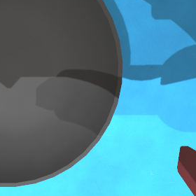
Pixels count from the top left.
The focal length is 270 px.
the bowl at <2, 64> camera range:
213 millimetres.
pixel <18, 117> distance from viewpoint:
220 millimetres.
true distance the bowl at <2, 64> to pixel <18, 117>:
47 millimetres.
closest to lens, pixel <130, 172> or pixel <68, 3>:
Pixel <68, 3>.
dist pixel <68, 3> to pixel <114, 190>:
163 millimetres.
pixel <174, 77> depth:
238 millimetres.
